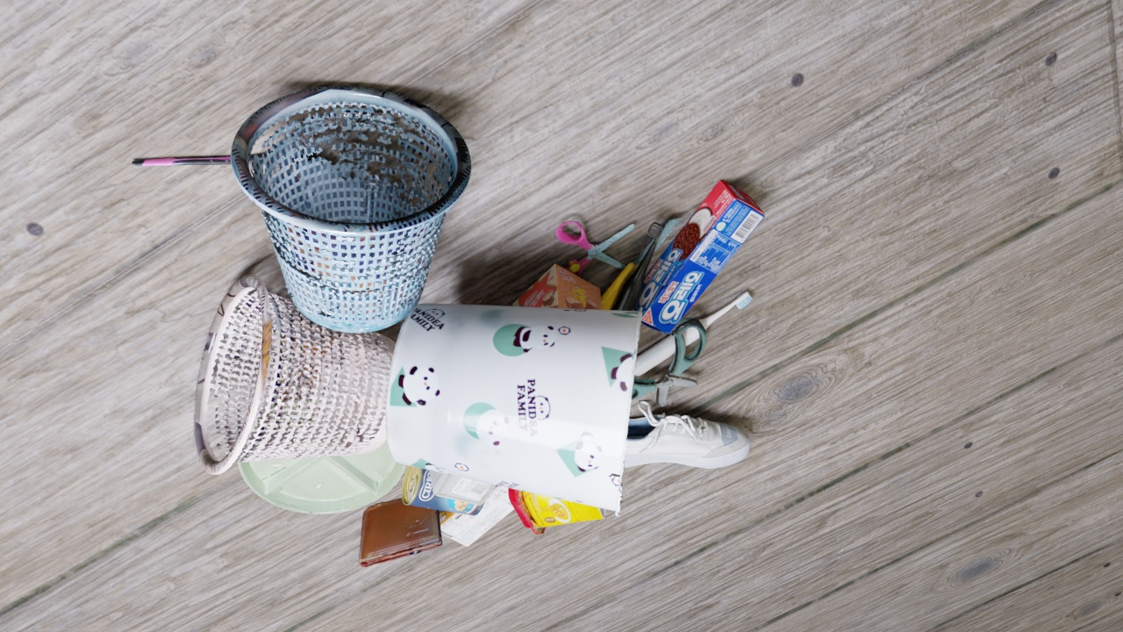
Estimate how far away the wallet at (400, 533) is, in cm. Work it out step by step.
Opposite edges: (360, 540), (439, 518)
Actual size across the view ≈ 12.2 cm
Apparent size = √((439 - 360)² + (540 - 518)²) = 82 px
Focal length ≈ 810 px
Depth = focal length · actual size / apparent size = 810 · 12.2 / 82 = 120.5 cm
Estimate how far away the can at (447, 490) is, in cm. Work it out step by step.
Opposite edges: (401, 483), (485, 501)
Actual size across the view ≈ 12.6 cm
Apparent size = √((485 - 401)² + (501 - 483)²) = 86 px
Depth = focal length · actual size / apparent size = 810 · 12.6 / 86 = 118.7 cm
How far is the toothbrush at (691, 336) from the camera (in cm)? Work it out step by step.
Opposite edges: (634, 368), (751, 295)
Actual size across the view ≈ 19.6 cm
Apparent size = √((751 - 634)² + (368 - 295)²) = 138 px
Depth = focal length · actual size / apparent size = 810 · 19.6 / 138 = 115.0 cm
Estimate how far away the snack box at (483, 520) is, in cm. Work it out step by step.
Opposite edges: (443, 536), (511, 503)
Actual size across the view ≈ 11.8 cm
Apparent size = √((511 - 443)² + (536 - 503)²) = 76 px
Depth = focal length · actual size / apparent size = 810 · 11.8 / 76 = 125.8 cm
